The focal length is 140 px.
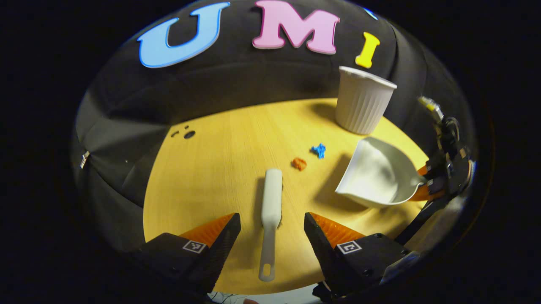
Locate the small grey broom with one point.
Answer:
(269, 211)

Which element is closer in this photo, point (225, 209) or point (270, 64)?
point (225, 209)

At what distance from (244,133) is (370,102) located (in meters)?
0.422

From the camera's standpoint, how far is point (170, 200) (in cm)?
25.7

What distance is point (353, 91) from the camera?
1.061 feet

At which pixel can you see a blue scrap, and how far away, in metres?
[319,149], 0.346 metres

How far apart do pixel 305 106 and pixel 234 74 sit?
12.84 inches

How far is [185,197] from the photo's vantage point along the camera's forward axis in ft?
0.876

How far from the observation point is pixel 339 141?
380 mm

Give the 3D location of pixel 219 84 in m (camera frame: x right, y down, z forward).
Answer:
(-0.181, -0.285, 0.390)

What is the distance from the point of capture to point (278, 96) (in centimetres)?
51.8

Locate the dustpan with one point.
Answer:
(376,175)

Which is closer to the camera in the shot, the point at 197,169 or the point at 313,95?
the point at 197,169

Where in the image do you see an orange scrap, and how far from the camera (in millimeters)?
[299, 164], 316 millimeters

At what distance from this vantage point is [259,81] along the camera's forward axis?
1.410 ft

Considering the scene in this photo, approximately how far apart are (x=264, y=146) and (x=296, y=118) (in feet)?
0.621

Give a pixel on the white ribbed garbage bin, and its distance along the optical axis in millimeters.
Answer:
(363, 103), 323 millimeters

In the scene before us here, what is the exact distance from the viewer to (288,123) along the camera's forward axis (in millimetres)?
448

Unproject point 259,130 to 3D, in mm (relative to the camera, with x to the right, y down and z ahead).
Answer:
(-36, -92, 426)

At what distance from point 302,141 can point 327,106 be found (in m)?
0.303

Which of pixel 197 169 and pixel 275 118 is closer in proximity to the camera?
pixel 197 169

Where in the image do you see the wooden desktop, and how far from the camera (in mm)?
[220, 169], 326 mm

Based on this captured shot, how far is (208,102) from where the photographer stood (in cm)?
44.4
